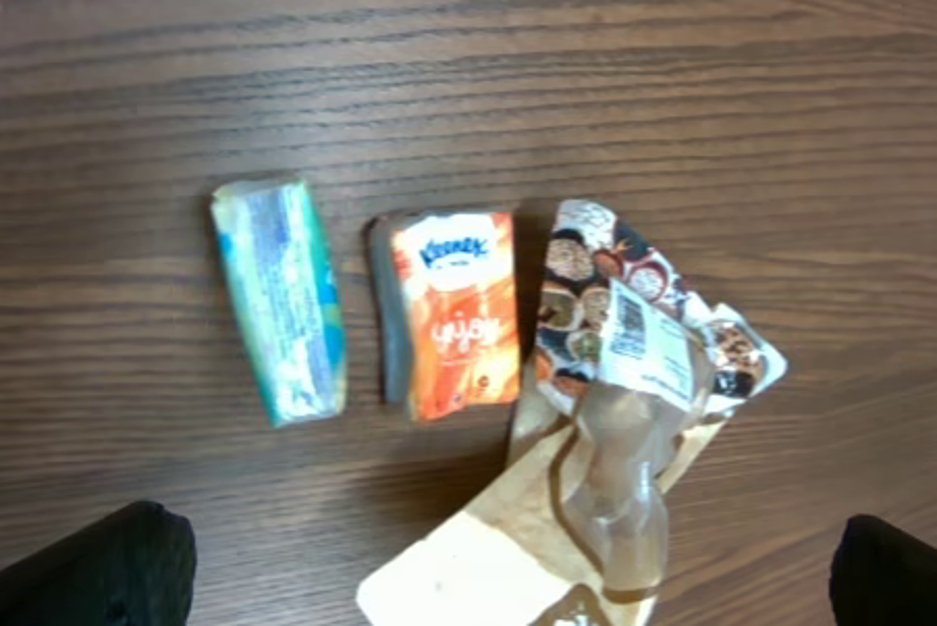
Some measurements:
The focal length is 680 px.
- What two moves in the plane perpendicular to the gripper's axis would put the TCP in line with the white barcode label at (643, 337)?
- Right 5.1 cm / down 4.9 cm
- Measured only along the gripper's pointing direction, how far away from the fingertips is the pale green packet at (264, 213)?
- 11.6 cm
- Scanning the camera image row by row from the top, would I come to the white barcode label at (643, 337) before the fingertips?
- Yes
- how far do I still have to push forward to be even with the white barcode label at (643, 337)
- 15.0 cm
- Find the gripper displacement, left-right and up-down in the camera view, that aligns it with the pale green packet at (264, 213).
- Left 7.0 cm / up 1.0 cm
